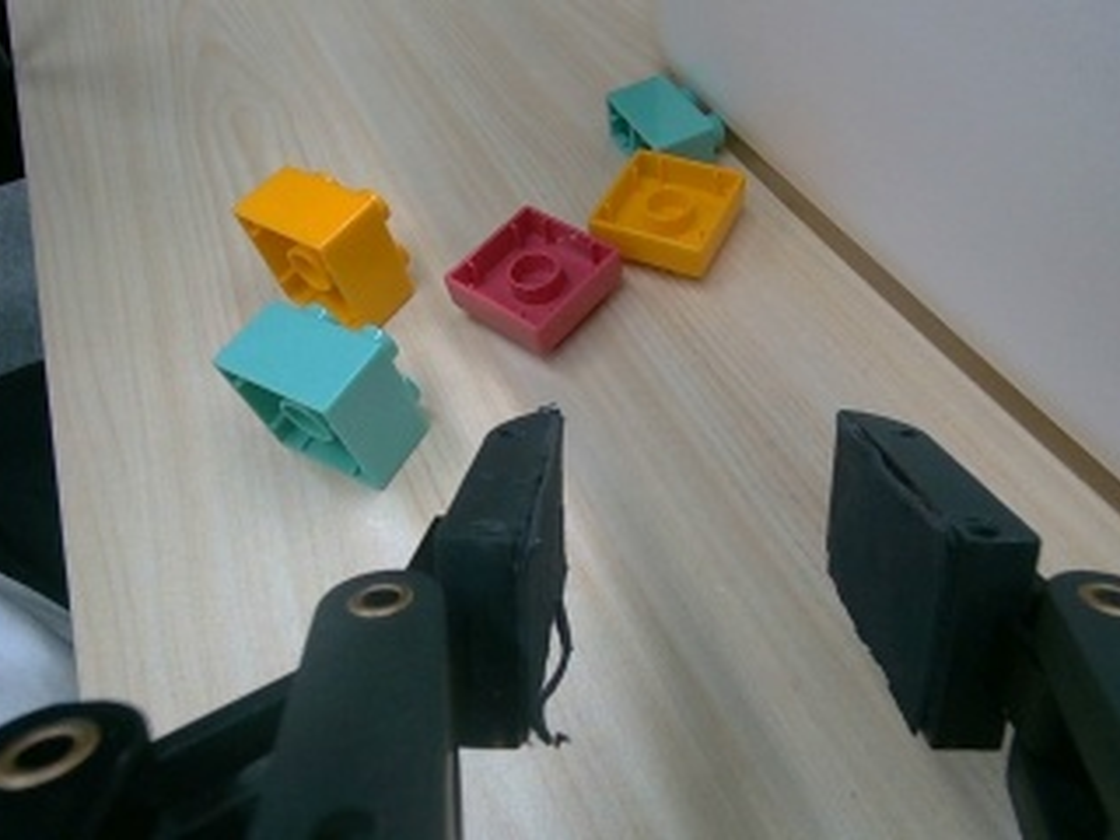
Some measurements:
> Before I pick it up, is the small teal brick at pixel (316, 379) wider than 8.4 cm?
No.
